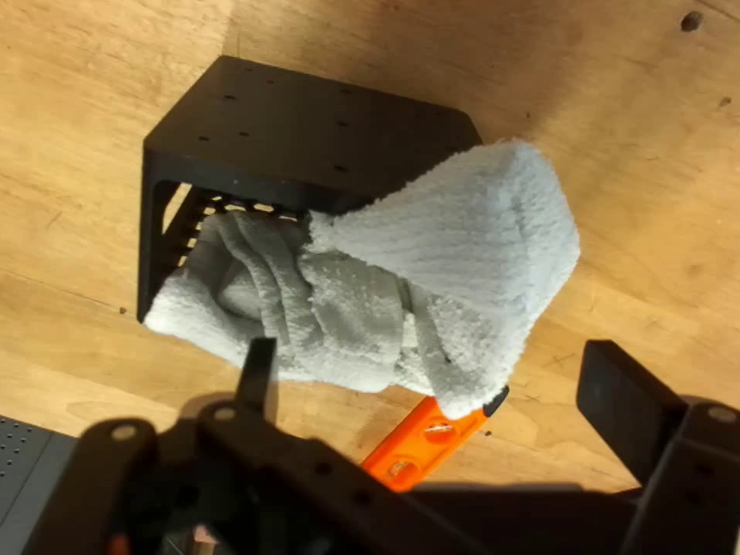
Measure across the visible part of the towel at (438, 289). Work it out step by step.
True span ≈ 14.1 cm
Opposite edges: (204, 350), (580, 253)
Span in the image = √((580 − 204)² + (350 − 253)²) = 388 px
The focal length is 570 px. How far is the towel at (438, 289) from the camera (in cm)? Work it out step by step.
Depth = focal length × true span / span in the image = 570 × 14.1 / 388 = 20.7 cm
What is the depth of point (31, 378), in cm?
43.5
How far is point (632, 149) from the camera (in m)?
0.314
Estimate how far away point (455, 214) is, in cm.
16.9
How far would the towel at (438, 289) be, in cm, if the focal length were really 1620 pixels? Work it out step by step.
Depth = focal length × true span / span in the image = 1620 × 14.1 / 388 = 58.9 cm
